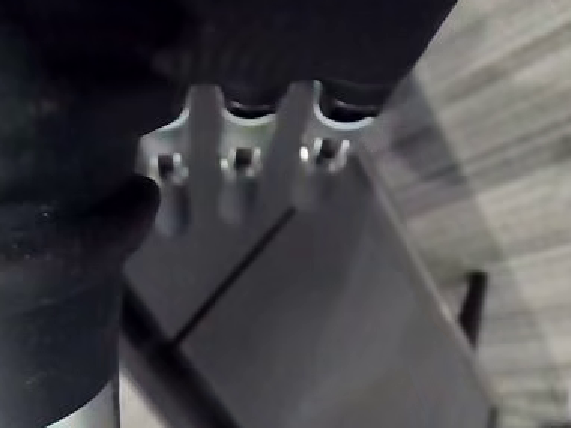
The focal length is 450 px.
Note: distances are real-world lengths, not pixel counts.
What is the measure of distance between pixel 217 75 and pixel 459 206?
2.250 ft

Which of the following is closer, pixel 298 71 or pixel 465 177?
pixel 298 71

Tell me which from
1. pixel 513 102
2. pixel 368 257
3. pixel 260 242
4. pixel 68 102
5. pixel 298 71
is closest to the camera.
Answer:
pixel 68 102

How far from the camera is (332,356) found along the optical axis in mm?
362

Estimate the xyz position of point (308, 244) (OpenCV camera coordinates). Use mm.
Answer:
(18, 25, 381)

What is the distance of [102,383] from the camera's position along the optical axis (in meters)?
0.065

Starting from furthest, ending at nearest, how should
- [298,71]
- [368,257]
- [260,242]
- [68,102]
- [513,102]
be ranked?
[513,102] > [368,257] > [260,242] > [298,71] > [68,102]

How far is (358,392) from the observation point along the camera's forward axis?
37.5 cm

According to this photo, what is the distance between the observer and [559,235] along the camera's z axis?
2.251 feet

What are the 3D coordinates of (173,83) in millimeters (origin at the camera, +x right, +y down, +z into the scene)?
(-16, -18, 63)

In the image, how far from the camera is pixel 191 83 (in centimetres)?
7.5

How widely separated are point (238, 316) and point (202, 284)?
35mm

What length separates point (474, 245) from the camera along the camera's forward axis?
2.419 feet

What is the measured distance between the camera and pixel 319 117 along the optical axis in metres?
0.140

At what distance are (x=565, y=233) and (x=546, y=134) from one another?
0.144 m

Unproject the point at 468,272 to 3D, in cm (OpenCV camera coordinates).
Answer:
(27.6, 9.3, 76.0)

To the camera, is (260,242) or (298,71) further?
(260,242)

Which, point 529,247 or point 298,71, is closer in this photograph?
point 298,71

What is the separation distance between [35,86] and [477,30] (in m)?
0.644

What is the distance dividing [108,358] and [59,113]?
0.039 m

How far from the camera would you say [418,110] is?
67.3 centimetres

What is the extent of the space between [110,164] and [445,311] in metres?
0.542

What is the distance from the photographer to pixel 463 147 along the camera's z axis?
0.676 metres
